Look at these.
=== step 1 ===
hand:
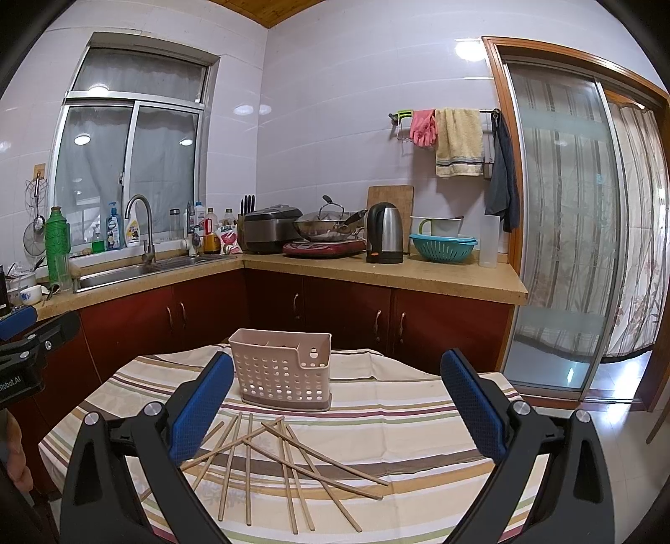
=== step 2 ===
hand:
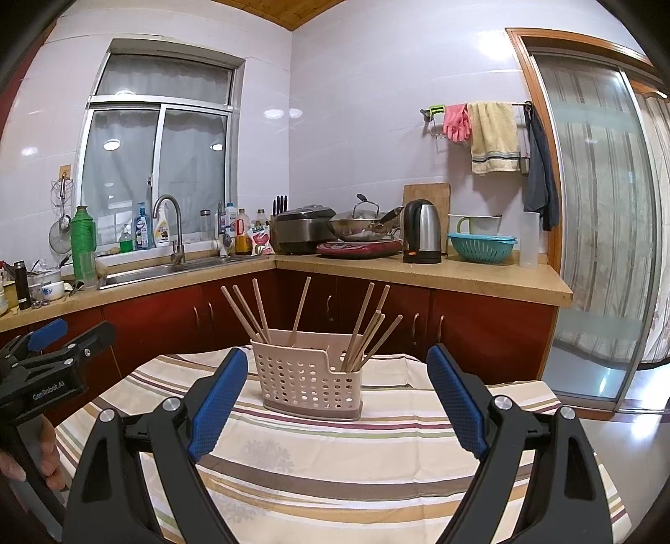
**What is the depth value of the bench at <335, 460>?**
0.314 metres

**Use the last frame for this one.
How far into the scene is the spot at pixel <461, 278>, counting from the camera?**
0.631 metres

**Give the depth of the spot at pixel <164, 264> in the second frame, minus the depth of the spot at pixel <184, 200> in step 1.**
-0.290 metres

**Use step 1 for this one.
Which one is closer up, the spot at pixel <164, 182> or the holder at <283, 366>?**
The holder at <283, 366>

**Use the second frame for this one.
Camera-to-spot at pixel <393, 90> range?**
1.155 metres

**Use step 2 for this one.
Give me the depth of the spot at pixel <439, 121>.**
1.031 metres

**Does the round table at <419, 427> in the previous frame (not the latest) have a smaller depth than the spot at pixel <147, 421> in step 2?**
No

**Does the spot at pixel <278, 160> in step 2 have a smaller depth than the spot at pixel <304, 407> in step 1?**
No

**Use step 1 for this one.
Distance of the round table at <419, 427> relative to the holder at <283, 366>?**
0.270 metres

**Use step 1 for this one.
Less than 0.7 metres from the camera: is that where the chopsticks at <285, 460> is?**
Yes

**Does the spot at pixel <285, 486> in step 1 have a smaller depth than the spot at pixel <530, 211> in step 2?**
Yes

